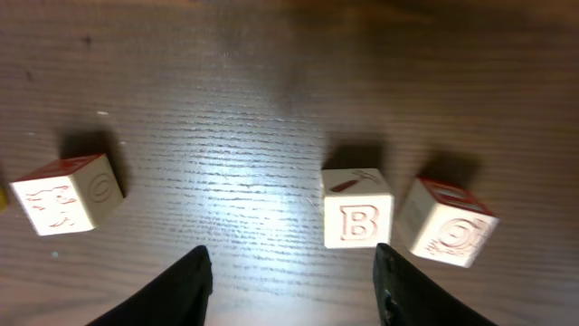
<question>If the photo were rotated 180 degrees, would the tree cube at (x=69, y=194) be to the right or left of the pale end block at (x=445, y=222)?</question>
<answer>right</answer>
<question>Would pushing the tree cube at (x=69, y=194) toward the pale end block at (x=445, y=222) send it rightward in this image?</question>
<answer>yes</answer>
